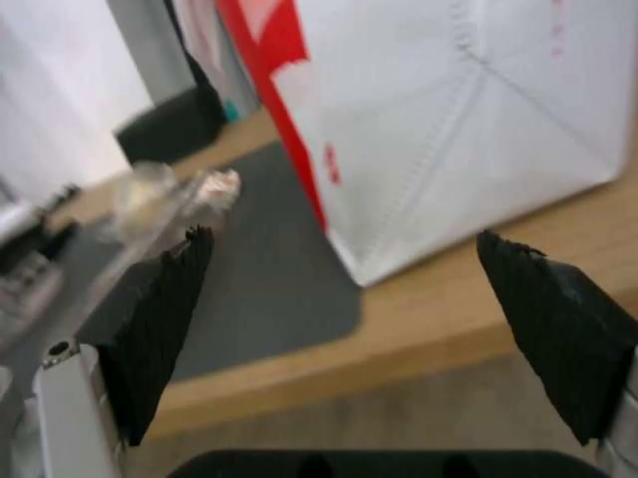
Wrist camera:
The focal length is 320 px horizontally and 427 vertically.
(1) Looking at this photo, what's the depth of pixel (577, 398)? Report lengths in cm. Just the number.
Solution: 8.2
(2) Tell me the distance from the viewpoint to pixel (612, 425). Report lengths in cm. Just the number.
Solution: 7.5
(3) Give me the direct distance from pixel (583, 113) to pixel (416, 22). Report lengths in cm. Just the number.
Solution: 12.1
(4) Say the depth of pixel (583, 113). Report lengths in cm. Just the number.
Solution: 20.9
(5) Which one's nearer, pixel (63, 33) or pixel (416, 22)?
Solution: pixel (416, 22)
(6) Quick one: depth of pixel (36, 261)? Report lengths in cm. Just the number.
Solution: 49.1
